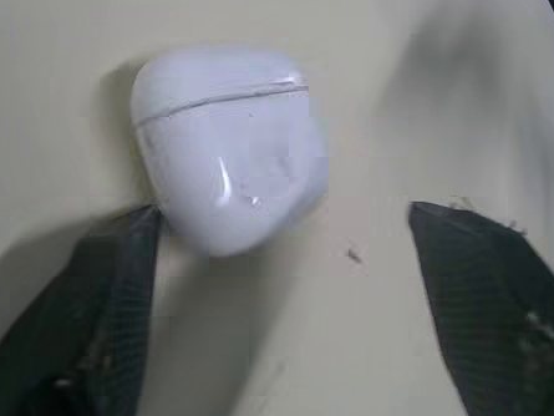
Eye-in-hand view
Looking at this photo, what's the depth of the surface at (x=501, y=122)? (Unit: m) approx. 0.301 m
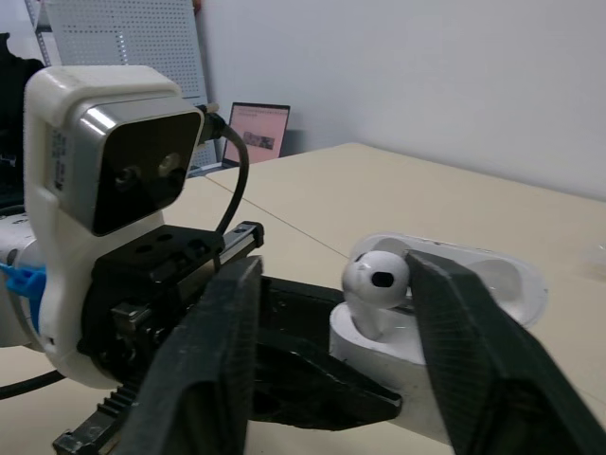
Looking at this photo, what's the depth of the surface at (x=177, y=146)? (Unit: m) approx. 0.125 m
